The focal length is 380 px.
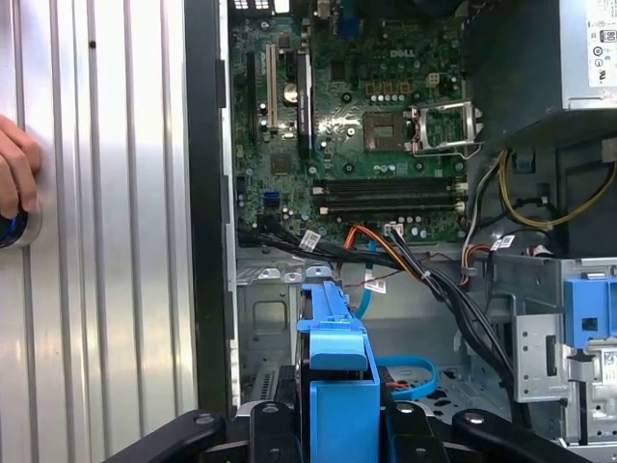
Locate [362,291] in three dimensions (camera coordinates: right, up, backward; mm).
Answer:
(52, -51, -358)

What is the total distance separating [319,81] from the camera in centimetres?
40.4

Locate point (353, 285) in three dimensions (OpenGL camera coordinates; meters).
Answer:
(0.043, -0.044, -0.356)

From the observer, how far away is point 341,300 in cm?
17.8

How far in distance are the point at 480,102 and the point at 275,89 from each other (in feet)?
0.687

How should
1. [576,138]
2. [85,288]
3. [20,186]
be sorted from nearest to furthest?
[576,138] < [20,186] < [85,288]

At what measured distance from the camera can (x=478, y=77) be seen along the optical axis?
0.390 meters

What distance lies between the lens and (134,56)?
1.371 ft

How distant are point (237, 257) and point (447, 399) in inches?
9.92

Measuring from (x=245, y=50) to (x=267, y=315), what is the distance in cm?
28.4

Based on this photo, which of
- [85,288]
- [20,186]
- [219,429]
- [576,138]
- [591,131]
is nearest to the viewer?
[219,429]

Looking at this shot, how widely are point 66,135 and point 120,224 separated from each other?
0.114 meters

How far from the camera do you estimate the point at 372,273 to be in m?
0.362

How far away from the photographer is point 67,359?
414 mm

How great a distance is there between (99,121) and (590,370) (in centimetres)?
50.1

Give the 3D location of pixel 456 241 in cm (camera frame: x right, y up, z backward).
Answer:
(16.1, -0.5, -41.1)

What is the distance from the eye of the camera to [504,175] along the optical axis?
0.387m

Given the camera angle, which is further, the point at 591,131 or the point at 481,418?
the point at 591,131

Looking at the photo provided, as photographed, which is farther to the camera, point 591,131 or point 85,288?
point 85,288

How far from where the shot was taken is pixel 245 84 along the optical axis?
39.8 centimetres

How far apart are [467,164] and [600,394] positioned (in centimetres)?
24.6

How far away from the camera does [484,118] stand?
1.240 ft

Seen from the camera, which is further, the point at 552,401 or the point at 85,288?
the point at 85,288
